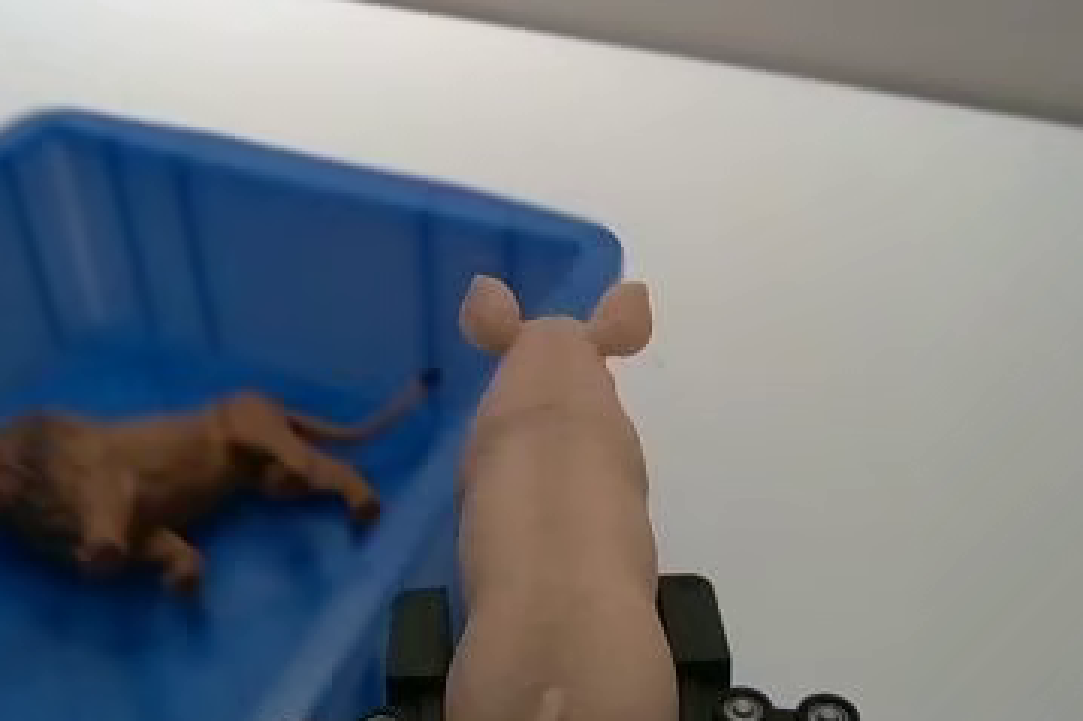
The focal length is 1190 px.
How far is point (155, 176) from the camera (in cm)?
32.1
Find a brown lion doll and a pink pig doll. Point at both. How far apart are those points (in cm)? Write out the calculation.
Brown lion doll: pixel (149, 469), depth: about 28.8 cm
Pink pig doll: pixel (556, 565), depth: about 15.8 cm
Gap in the image plane: about 9.5 cm
Depth gap = 28.8 - 15.8 = 13.0 cm
Total distance = sqrt(gap in the image plane^2 + depth gap^2) = sqrt(9.5^2 + 13.0^2) = 16.1 cm
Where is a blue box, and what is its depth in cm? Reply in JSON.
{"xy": [282, 167], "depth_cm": 30.8}
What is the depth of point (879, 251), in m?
0.416
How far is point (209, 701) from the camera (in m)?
0.266
